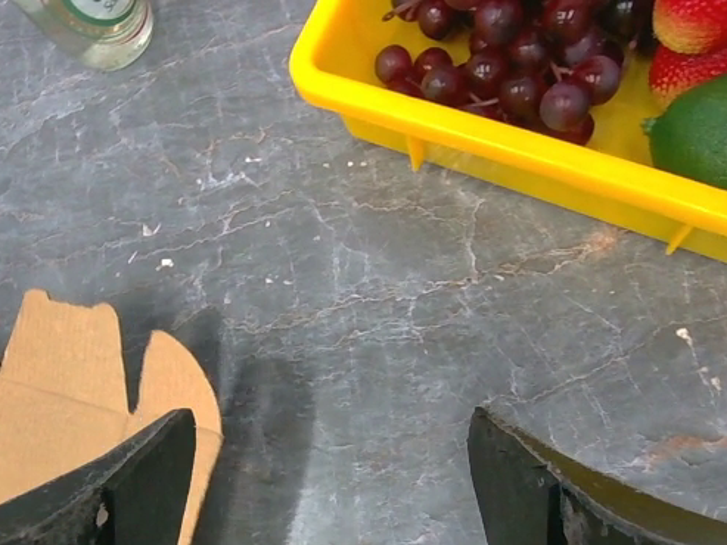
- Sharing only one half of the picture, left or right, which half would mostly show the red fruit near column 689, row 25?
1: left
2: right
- 2
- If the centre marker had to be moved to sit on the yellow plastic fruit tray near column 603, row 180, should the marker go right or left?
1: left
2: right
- 2
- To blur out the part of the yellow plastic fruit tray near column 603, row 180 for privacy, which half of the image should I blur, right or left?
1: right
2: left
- 1
